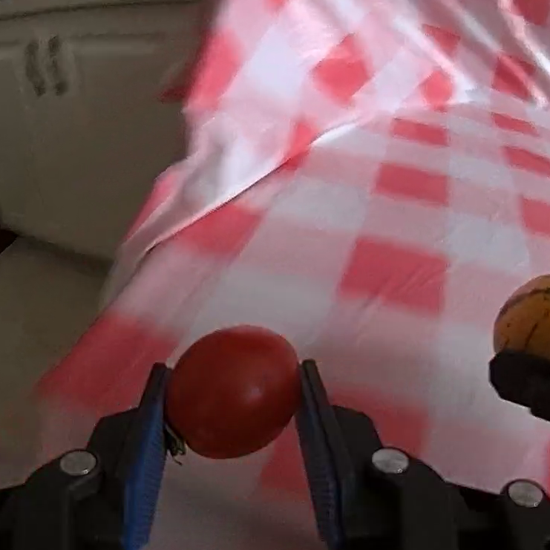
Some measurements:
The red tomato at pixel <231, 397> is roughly 3.1 centimeters across.
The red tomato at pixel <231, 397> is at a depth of 9.8 centimeters.
